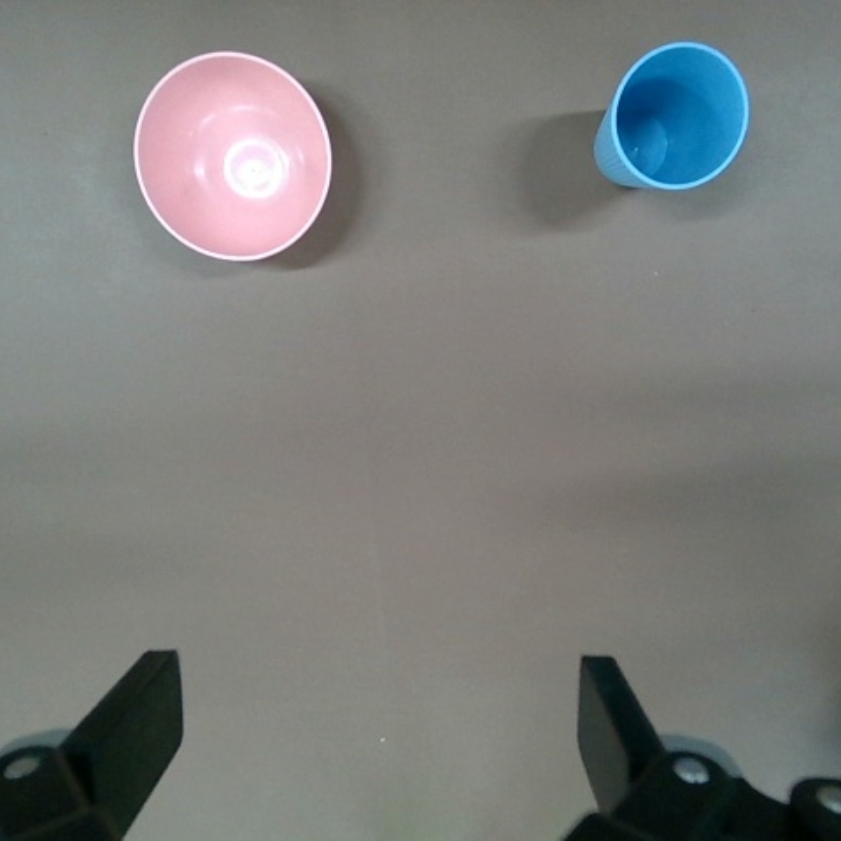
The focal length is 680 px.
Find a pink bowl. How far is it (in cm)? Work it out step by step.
Location: (230, 132)
Opposite edges: (232, 53), (232, 260)
Apparent size = 260 − 53 = 207 px
Physical size ≈ 13.7 cm
Depth = focal length × physical size / apparent size = 680 × 13.7 / 207 = 45.0 cm
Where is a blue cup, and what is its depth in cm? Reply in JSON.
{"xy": [678, 114], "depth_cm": 47.6}
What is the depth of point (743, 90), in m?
0.402
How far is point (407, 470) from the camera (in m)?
0.568
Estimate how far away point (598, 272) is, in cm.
53.1
